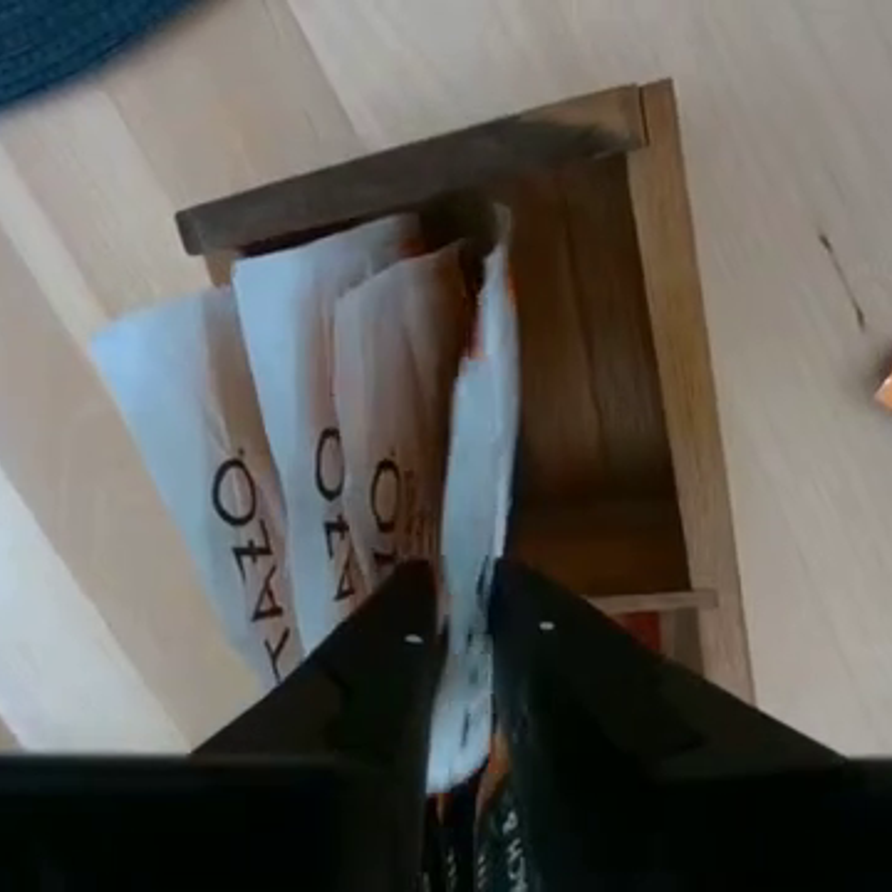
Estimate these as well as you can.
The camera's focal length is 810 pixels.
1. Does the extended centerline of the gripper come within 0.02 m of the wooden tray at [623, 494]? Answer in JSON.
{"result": false}
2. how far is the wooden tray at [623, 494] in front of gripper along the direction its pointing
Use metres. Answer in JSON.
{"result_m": 0.068}
